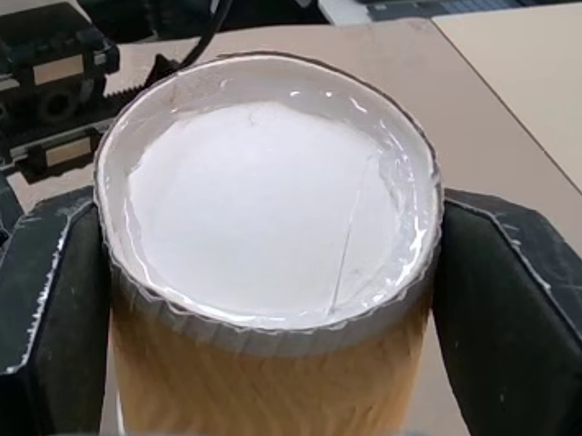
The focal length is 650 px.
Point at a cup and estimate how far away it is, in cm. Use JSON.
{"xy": [269, 194], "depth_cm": 9.9}
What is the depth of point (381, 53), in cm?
58.7
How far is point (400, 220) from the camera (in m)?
0.092
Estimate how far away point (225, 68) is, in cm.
11.2
